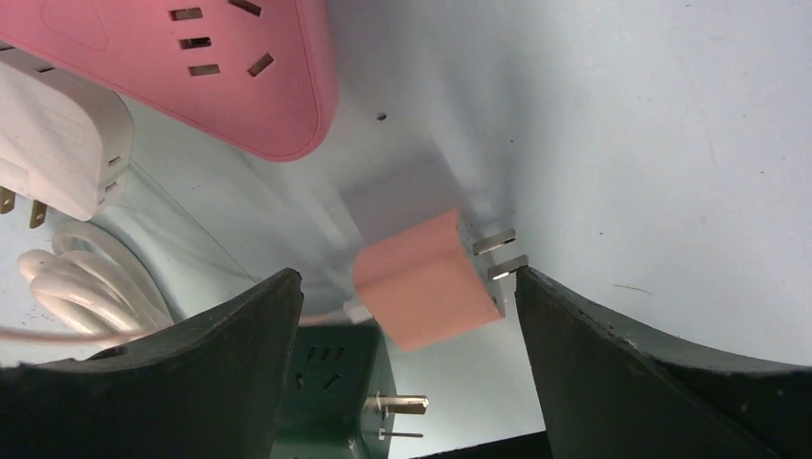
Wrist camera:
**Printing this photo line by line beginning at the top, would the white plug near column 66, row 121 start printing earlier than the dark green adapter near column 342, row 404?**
Yes.

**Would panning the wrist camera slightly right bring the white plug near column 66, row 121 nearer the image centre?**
No.

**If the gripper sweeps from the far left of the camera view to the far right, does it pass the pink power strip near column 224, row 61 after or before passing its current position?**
Before.

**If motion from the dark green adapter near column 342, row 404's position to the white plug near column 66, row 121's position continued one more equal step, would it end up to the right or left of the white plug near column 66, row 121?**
Left.

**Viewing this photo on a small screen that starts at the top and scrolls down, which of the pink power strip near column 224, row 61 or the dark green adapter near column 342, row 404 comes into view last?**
The dark green adapter.

